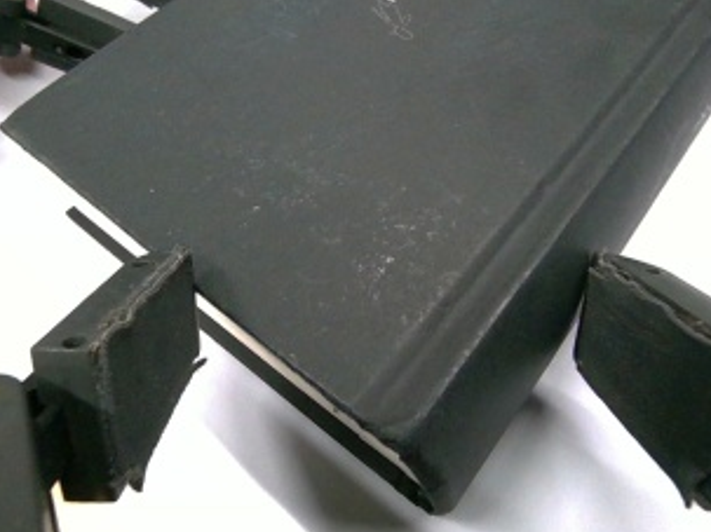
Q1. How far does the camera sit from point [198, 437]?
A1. About 13.2 cm.

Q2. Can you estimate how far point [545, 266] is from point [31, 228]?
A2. About 17.2 cm.

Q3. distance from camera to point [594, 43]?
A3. About 11.2 cm.

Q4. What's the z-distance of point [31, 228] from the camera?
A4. About 17.6 cm.

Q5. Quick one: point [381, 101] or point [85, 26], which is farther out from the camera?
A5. Point [85, 26].

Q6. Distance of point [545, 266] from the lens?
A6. About 8.7 cm.

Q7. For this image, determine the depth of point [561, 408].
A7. About 12.4 cm.

